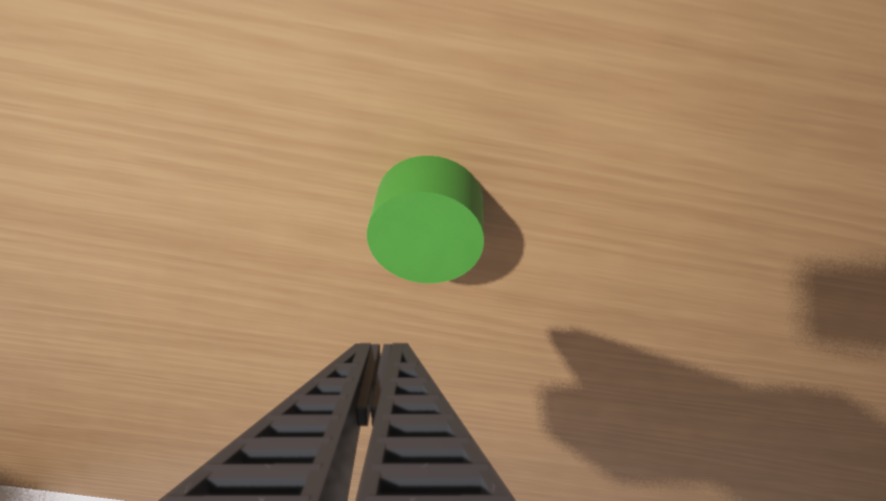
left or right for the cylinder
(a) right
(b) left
(a)
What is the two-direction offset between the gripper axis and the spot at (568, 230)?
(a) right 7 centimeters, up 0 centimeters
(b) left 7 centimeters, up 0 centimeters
(a)
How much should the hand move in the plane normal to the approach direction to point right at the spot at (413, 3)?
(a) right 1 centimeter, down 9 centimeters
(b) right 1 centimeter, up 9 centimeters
(b)
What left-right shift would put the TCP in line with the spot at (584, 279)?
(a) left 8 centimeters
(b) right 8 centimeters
(b)
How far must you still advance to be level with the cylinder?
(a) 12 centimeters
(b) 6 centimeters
(b)
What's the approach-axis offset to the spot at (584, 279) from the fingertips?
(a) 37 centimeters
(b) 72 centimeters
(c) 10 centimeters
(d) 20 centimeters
(c)
